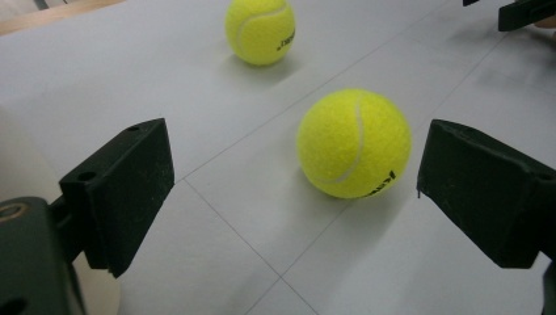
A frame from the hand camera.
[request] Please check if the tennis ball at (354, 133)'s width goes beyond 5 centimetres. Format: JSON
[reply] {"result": true}
